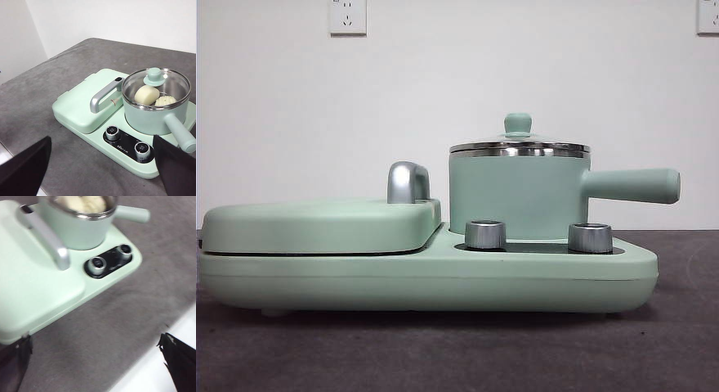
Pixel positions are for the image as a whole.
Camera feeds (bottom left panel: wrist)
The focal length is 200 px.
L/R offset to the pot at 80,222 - 1.2 inches to the left
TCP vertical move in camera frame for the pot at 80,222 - up
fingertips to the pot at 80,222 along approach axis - 10.9 inches
